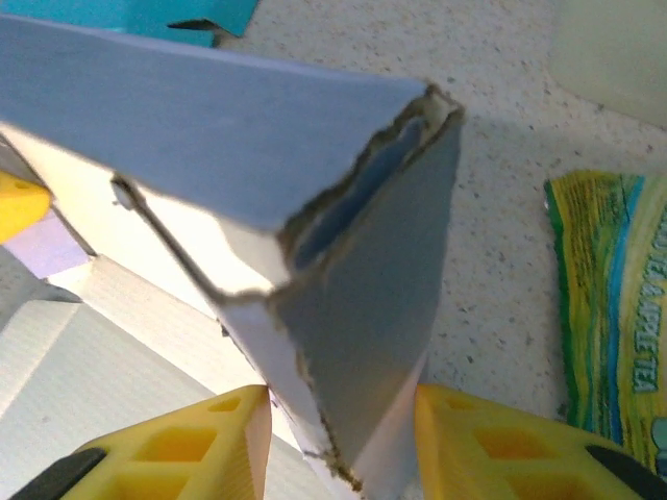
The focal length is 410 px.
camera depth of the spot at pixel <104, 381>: 0.20 m
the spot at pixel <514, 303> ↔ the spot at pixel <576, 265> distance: 0.03 m
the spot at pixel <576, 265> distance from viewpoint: 0.15 m
